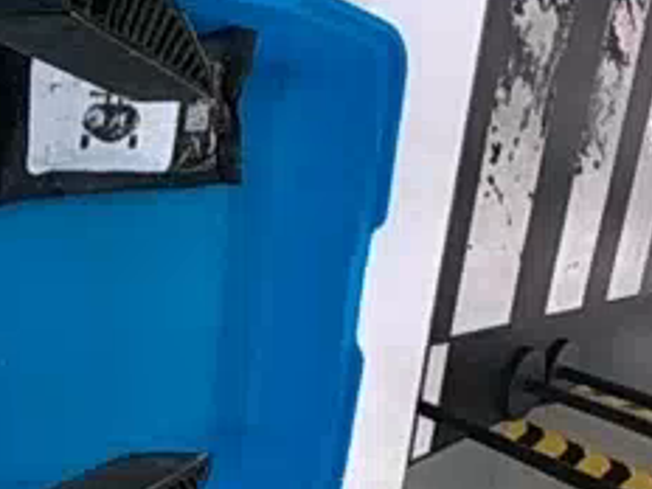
Query: What distance separates the packet at (102,119) from the camera?
Result: 1.0 ft
Query: If you measured from the camera, would pixel (614,139) or pixel (155,144) be closer?
Result: pixel (155,144)
Query: Any idea how far the packet at (102,119) is from pixel (254,234)?
Result: 0.5 ft
Query: Pick the farther one: pixel (532,335) or pixel (254,234).
Result: pixel (532,335)
Query: what is distance between pixel (155,144) and pixel (487,245)
Result: 6.2 ft
Query: How do pixel (487,245) and pixel (555,380) compare, which is closer to the camera?
Result: pixel (487,245)
